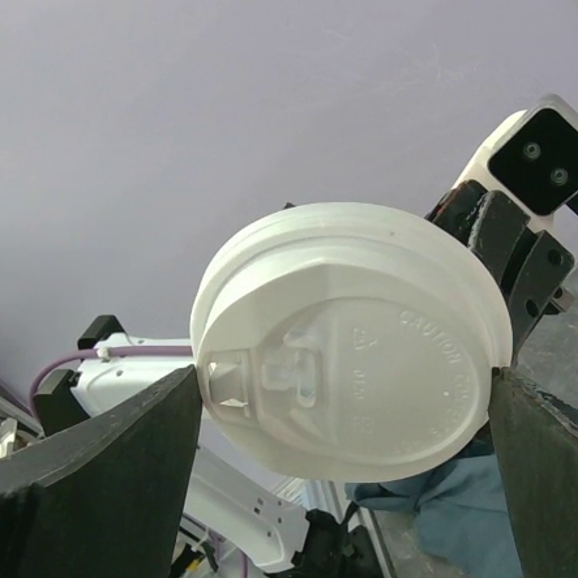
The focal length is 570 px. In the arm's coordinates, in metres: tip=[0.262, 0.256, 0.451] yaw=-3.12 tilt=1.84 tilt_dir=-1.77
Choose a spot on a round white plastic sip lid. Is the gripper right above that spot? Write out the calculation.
Round white plastic sip lid: pixel (350, 319)
Spot straight below the gripper: (366, 400)
Error right in the image ≈ 0.015 m (measured parallel to the ground, though from here the point appears left of the landing spot)
Error up in the image ≈ -0.004 m
Image right, in the arm's axes = (cos(yaw), sin(yaw)) = (cos(-3.12), sin(-3.12)) = (-1.000, -0.022)
Image up, in the arm's axes = (-sin(yaw), cos(yaw)) = (0.022, -1.000)
Move = error right × image right + error up × image up = 0.015 × (-1.000, -0.022) + (-0.004) × (0.022, -1.000) = (-0.015, 0.004) m
Target = tip + move = (0.262, 0.256) + (-0.015, 0.004) = (0.247, 0.260) m
Distance to move = √((-0.015)² + 0.004²) = 0.016 m
Lined up (within 0.02 m)? 0.016 < 0.02, so yes
